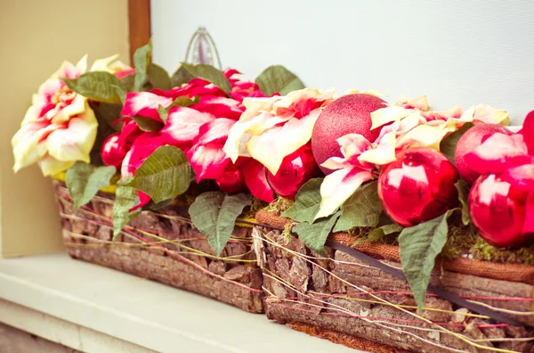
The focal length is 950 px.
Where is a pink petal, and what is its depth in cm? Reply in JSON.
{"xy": [498, 153], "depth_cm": 86.0}
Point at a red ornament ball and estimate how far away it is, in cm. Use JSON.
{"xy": [417, 186], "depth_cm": 90.0}
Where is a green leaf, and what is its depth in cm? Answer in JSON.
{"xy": [422, 252], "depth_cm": 88.1}
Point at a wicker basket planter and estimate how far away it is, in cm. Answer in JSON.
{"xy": [164, 250], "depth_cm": 128.0}
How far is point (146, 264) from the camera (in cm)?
132.7
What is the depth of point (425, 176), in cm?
90.1
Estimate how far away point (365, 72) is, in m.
1.31
